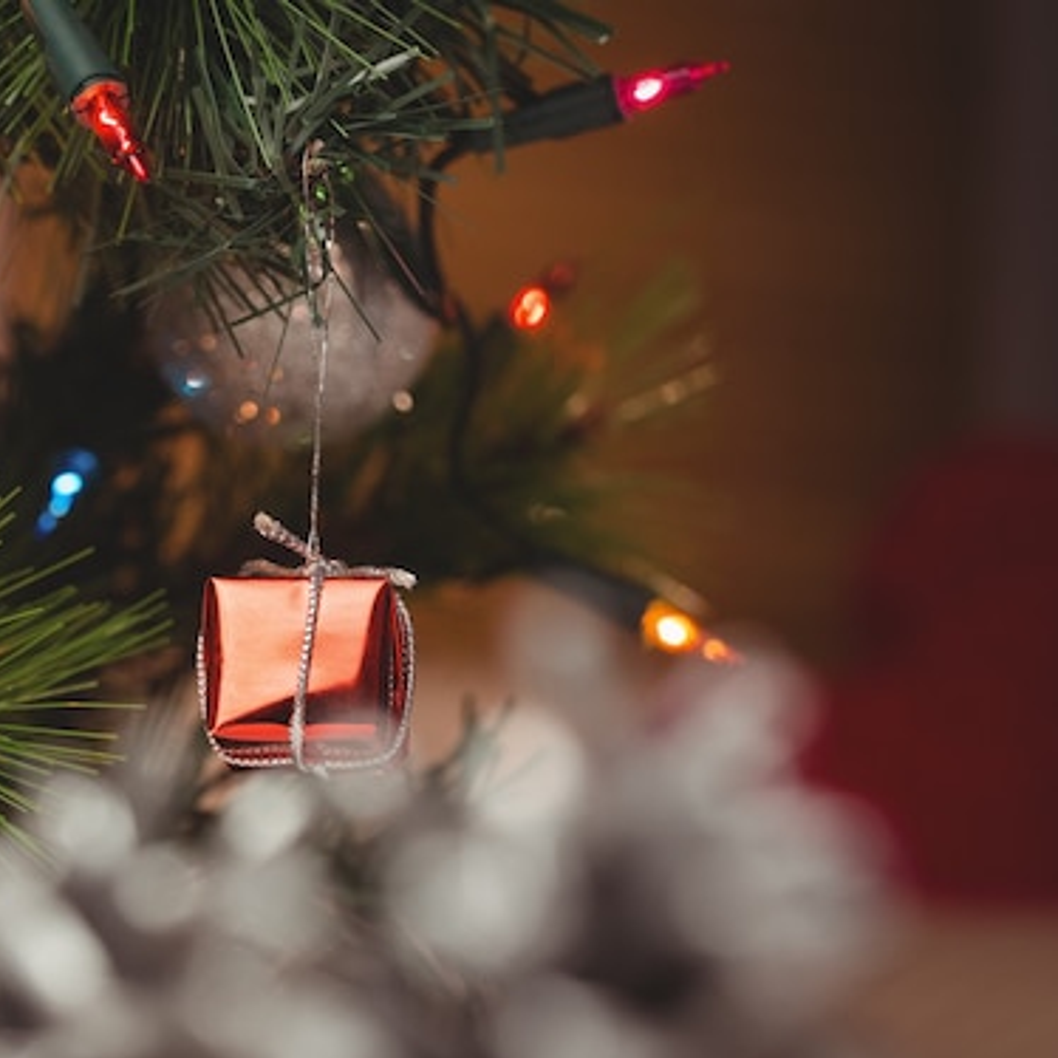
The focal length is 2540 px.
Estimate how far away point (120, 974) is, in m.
0.423
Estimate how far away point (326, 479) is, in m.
0.505
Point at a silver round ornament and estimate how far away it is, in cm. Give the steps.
Pixel: (287, 349)
Edge pixels: (159, 369), (437, 326)
Apparent span = sqrt((437 - 159)^2 + (369 - 326)^2) = 281 px
Physical span ≈ 4.8 cm
Depth = focal length * physical span / apparent span = 2540 * 4.8 / 281 = 43.4 cm
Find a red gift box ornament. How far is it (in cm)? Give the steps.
Pixel: (306, 663)
Edge pixels: (264, 513), (335, 768)
Apparent span = sqrt((335 - 264)^2 + (768 - 513)^2) = 265 px
Physical span ≈ 3.8 cm
Depth = focal length * physical span / apparent span = 2540 * 3.8 / 265 = 36.4 cm
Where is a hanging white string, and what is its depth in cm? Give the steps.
Pixel: (315, 530)
Edge pixels: (315, 145), (326, 773)
Apparent span = sqrt((326 - 315)^2 + (773 - 145)^2) = 628 px
Physical span ≈ 9.0 cm
Depth = focal length * physical span / apparent span = 2540 * 9.0 / 628 = 36.4 cm
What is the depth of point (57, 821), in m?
0.414
